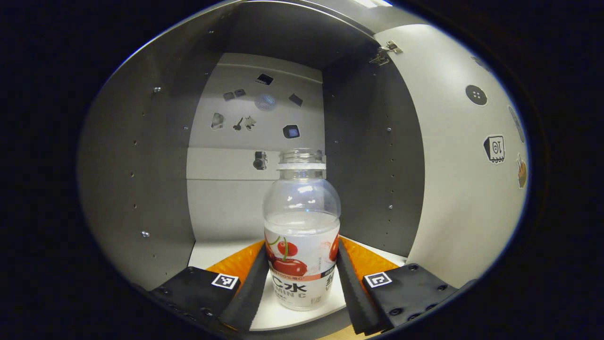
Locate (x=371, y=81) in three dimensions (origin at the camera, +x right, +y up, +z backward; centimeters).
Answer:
(16.0, 23.4, -25.7)

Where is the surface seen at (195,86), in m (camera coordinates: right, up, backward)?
(-0.217, 0.199, -0.203)

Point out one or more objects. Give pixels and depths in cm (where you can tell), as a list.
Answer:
- grey cabinet [141,179]
- white door [457,165]
- white shelf [212,250]: 23.7 cm

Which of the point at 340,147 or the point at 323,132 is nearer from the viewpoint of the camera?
the point at 340,147

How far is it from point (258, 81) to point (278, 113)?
0.431 feet

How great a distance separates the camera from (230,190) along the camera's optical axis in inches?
11.74

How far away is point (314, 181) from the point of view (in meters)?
0.111

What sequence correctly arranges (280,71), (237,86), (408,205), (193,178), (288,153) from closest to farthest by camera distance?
(288,153), (408,205), (193,178), (237,86), (280,71)

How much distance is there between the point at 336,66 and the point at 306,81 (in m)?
0.118

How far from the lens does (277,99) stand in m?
0.364

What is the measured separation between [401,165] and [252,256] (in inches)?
9.96

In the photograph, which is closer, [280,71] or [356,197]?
[356,197]

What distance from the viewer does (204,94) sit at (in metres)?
0.274

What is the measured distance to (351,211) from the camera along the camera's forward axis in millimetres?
315

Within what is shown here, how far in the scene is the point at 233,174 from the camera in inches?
11.90

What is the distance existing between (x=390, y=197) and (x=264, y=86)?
1.414 ft

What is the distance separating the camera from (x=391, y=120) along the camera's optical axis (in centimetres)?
22.6

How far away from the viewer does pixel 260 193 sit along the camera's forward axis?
32.7 cm
